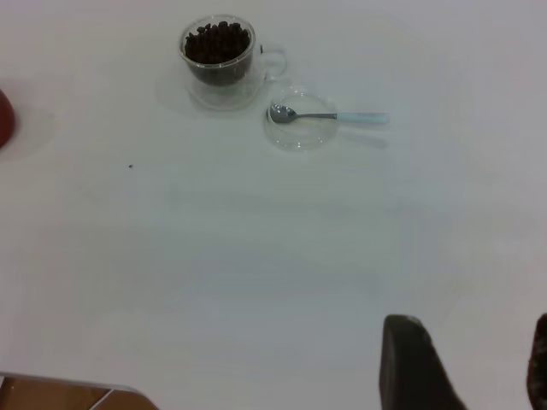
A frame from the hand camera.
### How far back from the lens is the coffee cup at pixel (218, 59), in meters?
0.582m.

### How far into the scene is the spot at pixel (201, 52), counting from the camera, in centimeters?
57.6cm.

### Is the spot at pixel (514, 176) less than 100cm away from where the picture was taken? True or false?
True.

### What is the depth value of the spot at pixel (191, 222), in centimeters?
54.3cm.

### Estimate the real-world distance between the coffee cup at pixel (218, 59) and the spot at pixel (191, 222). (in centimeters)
18.7cm.

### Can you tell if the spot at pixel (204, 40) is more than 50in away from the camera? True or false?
False.

